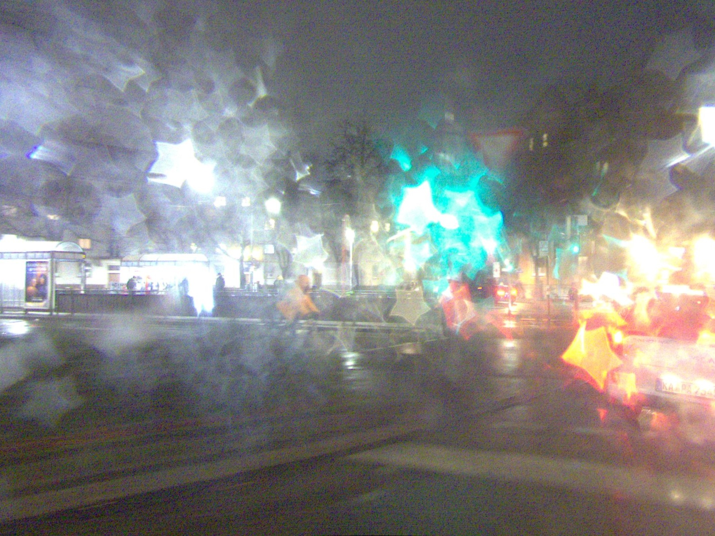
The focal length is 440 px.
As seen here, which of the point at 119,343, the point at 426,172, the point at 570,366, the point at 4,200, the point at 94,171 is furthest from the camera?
the point at 94,171

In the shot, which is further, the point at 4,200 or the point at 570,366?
the point at 4,200

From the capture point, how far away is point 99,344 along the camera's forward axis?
15.8 ft

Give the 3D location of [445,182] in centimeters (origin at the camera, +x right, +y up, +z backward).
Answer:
(132, 122, -650)

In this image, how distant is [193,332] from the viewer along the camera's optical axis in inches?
182

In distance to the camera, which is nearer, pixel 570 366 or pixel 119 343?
pixel 119 343

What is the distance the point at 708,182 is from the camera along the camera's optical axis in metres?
29.3

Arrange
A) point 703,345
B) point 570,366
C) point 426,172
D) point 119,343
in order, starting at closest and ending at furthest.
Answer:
point 703,345 < point 119,343 < point 426,172 < point 570,366

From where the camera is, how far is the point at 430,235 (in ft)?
21.8

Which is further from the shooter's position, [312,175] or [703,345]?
[312,175]

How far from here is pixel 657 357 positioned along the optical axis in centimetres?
407

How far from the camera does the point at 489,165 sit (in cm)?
641

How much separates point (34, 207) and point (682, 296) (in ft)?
200

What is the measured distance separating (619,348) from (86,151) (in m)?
64.8

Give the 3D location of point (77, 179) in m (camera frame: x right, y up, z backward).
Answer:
(-32.62, 9.99, -53.09)

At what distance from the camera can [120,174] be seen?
181 ft

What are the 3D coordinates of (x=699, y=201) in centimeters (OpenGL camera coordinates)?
(2376, 447, -2956)

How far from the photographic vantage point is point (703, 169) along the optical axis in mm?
29188

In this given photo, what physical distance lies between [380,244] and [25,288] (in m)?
44.4

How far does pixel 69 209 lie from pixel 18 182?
259 inches

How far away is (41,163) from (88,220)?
26.4ft

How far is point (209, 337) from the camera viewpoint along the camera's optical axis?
14.9 feet

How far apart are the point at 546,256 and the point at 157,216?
5054cm
